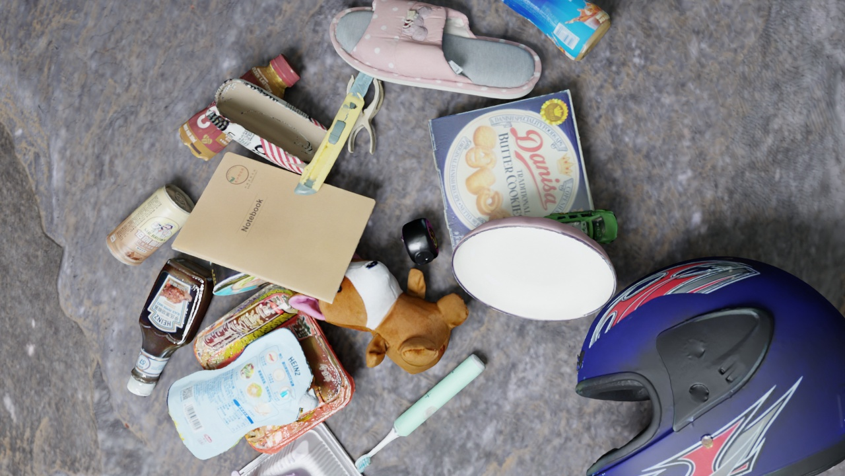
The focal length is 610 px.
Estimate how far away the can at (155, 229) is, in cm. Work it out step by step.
Edges: (115, 258), (186, 193)
Actual size ≈ 13.2 cm
Size in the image = sqrt((186 - 115)^2 + (258 - 193)^2) = 96 px
Depth = focal length * actual size / size in the image = 610 * 13.2 / 96 = 83.9 cm
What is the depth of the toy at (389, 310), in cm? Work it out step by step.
Edges: (295, 294), (419, 372)
Actual size ≈ 18.4 cm
Size in the image = sqrt((419 - 295)^2 + (372 - 294)^2) = 146 px
Depth = focal length * actual size / size in the image = 610 * 18.4 / 146 = 76.9 cm
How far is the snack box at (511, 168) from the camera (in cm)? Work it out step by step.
Edges: (440, 183), (582, 151)
Actual size ≈ 18.5 cm
Size in the image = sqrt((582 - 440)^2 + (183 - 151)^2) = 146 px
Depth = focal length * actual size / size in the image = 610 * 18.5 / 146 = 77.3 cm
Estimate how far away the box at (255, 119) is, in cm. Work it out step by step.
Edges: (215, 93), (315, 152)
Actual size ≈ 14.9 cm
Size in the image = sqrt((315 - 215)^2 + (152 - 93)^2) = 116 px
Depth = focal length * actual size / size in the image = 610 * 14.9 / 116 = 78.4 cm
